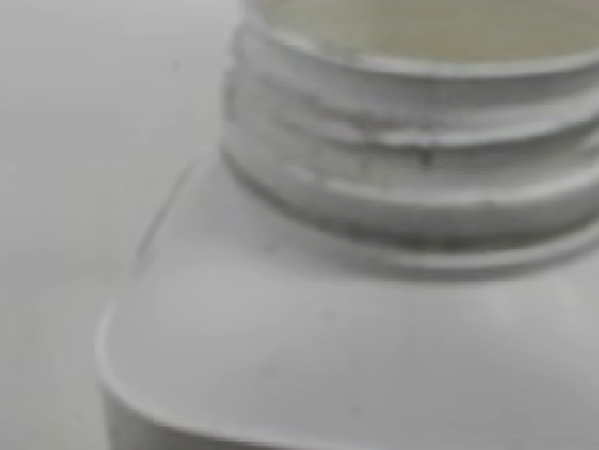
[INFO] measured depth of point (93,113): 0.352 metres
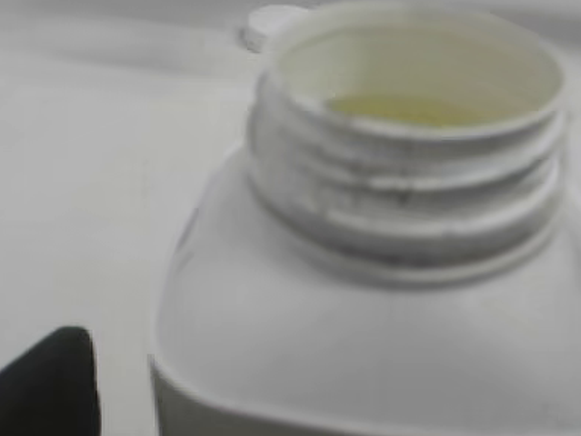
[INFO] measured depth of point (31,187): 0.286 metres
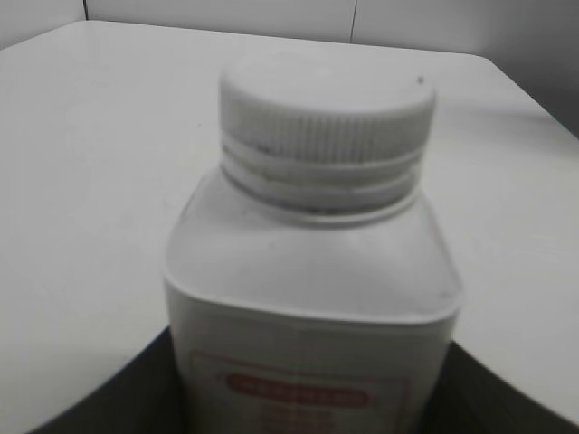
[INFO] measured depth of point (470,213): 0.299 metres
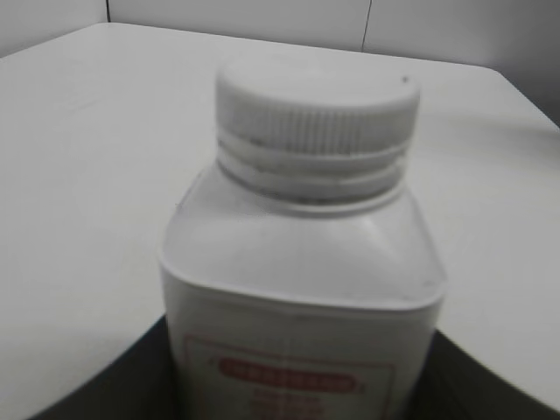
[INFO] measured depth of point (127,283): 0.226 metres
